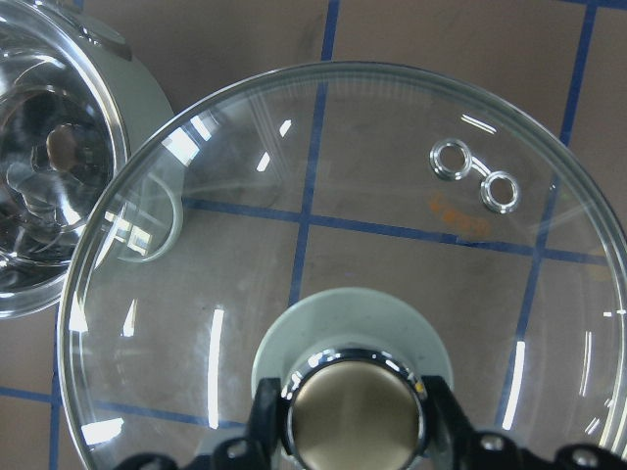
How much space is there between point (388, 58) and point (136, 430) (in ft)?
1.208

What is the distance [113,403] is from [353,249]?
29.0 centimetres

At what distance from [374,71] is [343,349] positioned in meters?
0.116

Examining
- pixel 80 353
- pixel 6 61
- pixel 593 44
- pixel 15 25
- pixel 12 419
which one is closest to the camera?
pixel 80 353

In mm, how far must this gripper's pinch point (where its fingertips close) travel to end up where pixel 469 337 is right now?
340

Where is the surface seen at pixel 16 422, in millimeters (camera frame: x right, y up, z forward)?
(-338, -213, 500)

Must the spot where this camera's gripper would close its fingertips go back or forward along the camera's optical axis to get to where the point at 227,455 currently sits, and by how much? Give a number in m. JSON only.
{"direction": "back", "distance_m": 0.053}

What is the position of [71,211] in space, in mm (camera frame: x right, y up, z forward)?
(-230, 20, 418)

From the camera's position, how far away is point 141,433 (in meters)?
0.214

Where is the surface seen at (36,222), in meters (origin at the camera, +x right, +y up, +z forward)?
(-0.264, 0.009, 0.421)

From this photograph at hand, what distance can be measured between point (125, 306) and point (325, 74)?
5.62 inches

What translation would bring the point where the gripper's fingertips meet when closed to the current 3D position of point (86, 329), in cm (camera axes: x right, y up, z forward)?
(-11.4, 1.7, 4.0)

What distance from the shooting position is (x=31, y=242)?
41.6cm

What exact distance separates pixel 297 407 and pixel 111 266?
0.120m

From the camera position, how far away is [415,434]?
13.2 centimetres

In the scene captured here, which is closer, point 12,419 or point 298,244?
point 298,244

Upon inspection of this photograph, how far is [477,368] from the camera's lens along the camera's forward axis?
0.460 metres

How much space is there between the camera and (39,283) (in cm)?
35.6

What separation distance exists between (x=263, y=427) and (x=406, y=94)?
14.6 centimetres

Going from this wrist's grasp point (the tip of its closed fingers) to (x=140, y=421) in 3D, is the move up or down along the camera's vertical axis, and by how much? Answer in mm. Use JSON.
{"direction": "down", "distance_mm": 30}

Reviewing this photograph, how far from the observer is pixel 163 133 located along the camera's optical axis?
190 millimetres

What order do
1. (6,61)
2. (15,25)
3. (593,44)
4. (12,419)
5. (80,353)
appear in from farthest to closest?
(12,419), (593,44), (6,61), (15,25), (80,353)

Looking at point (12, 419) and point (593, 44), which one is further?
point (12, 419)

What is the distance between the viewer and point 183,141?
0.197 meters

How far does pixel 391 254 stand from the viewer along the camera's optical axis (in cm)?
46.0

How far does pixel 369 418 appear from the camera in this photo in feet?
0.435
